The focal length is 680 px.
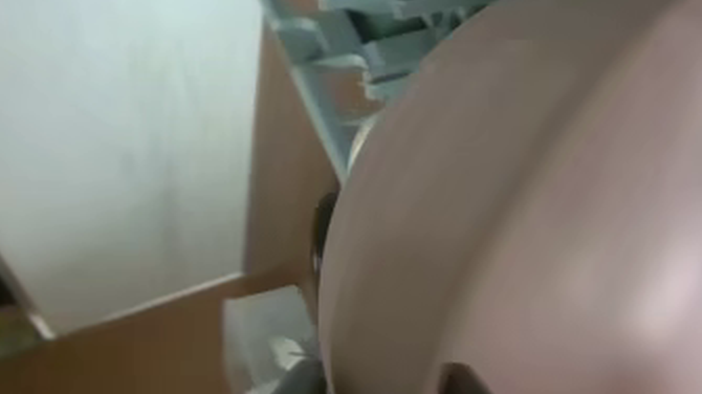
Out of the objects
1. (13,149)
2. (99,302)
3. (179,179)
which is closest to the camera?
(13,149)

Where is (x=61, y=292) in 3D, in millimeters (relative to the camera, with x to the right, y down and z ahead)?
(-477, 156, 1158)

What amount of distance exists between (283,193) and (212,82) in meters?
0.174

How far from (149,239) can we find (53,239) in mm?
157

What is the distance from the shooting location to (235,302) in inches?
36.52

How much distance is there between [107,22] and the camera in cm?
66.6

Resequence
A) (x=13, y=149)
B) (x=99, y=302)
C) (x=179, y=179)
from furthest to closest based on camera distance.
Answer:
(x=99, y=302), (x=179, y=179), (x=13, y=149)

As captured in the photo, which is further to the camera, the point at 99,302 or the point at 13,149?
the point at 99,302

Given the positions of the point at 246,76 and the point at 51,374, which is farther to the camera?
the point at 51,374

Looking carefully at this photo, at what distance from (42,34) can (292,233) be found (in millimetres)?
394

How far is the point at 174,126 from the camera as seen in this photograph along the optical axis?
863mm

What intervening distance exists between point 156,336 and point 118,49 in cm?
76.3

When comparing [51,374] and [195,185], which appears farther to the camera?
[51,374]

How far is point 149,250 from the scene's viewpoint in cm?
114.7

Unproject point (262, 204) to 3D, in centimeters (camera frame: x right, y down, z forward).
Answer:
(-12.9, 0.9, 102.1)

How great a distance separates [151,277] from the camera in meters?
1.253

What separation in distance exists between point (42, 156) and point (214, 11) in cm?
28.8

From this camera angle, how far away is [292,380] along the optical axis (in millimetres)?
86

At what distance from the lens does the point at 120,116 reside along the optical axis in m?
0.805

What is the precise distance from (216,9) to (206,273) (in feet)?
2.376

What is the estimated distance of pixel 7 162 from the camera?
0.802 metres

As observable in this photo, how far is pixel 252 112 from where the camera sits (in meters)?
0.900

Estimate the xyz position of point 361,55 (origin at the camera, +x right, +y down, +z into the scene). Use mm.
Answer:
(6, -77, 364)
